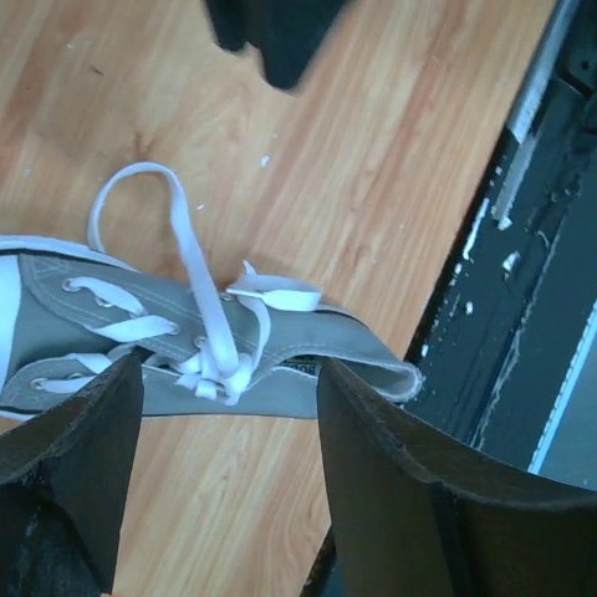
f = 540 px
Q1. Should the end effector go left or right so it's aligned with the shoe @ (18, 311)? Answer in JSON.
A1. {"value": "left"}

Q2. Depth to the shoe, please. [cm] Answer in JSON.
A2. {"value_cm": 23.9}

